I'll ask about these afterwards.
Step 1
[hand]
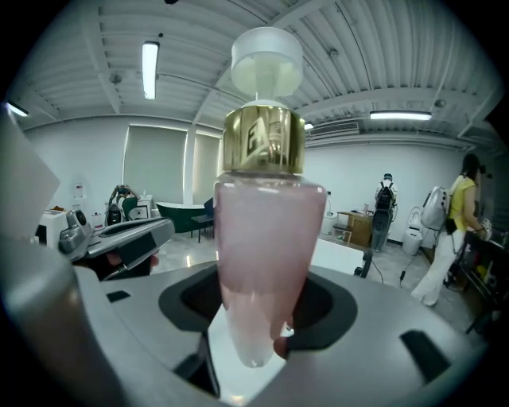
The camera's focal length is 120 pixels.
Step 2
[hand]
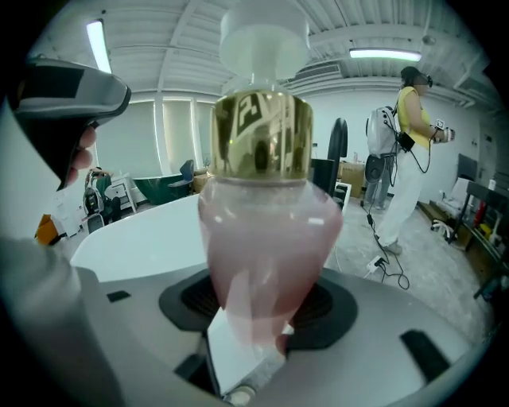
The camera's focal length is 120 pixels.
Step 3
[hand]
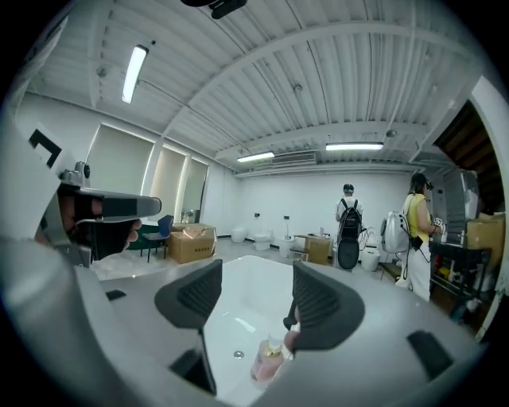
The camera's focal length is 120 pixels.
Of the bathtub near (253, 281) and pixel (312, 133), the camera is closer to the bathtub near (253, 281).
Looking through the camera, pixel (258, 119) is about 7.3 ft away.
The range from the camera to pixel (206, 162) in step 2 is 11.7 ft.
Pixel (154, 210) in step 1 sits 8.3 ft from the camera.
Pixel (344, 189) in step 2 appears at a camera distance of 1.4 ft.
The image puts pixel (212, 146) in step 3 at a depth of 11.4 ft.
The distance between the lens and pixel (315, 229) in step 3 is 11.1 ft.
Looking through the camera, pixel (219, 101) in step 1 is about 7.0 ft away.
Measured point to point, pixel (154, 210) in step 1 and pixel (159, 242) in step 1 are 11.3 ft apart.
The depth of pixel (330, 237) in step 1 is 9.0 ft.
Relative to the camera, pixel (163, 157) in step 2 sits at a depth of 8.5 ft.
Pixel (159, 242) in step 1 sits 0.4 ft from the camera.
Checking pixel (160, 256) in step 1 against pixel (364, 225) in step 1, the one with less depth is pixel (160, 256) in step 1.
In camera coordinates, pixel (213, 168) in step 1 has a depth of 11.7 ft.
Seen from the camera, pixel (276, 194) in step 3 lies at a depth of 14.0 ft.
